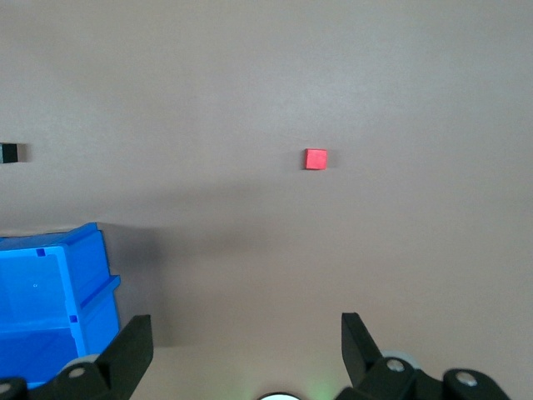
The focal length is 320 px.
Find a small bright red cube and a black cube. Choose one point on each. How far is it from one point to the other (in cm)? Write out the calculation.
Small bright red cube: pixel (315, 156), depth ≈ 57.9 cm
Black cube: pixel (8, 149), depth ≈ 60.1 cm
Offset in the image plane ≈ 57.3 cm
Depth offset = 60.1 − 57.9 = 2.2 cm
Straight-line distance = √(offset in the image plane² + depth offset²) = √(57.3² + 2.2²) = 57.3 cm
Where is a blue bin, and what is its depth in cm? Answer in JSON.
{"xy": [58, 308], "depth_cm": 66.2}
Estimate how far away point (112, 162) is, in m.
0.616
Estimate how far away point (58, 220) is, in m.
0.639
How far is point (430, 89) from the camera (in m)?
0.585
